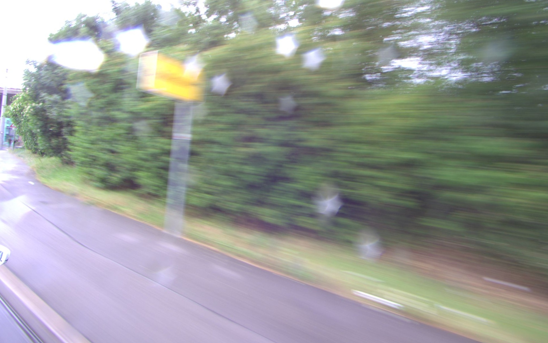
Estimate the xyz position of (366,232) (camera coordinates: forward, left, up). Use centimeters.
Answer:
(493, -162, -103)

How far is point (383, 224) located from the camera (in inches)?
186

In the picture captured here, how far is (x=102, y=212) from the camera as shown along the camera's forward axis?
6.32 m

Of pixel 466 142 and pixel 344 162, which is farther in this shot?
pixel 344 162

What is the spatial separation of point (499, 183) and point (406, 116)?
1.46 meters

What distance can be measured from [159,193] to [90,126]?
3.74 m

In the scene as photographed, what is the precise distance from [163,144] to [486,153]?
19.7 ft

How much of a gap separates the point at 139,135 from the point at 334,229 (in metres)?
5.07

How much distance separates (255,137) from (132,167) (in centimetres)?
408

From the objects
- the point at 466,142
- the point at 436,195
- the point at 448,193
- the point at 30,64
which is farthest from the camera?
the point at 30,64

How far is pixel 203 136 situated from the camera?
547 centimetres

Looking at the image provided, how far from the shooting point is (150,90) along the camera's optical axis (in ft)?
15.2

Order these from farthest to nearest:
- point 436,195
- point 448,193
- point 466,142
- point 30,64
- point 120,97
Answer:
point 30,64, point 120,97, point 436,195, point 448,193, point 466,142

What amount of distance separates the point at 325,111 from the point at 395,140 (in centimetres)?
128

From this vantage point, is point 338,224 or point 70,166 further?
point 70,166

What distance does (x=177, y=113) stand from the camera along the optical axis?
652 centimetres

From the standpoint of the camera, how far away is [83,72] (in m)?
8.18

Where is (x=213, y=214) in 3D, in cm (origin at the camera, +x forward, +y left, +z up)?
(637, 137, -93)

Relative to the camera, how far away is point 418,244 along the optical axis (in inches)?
184

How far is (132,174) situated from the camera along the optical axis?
24.4ft

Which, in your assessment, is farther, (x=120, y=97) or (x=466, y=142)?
(x=120, y=97)

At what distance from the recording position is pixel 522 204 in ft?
10.9

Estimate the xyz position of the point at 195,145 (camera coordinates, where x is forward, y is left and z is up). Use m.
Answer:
(6.56, 1.81, 0.58)
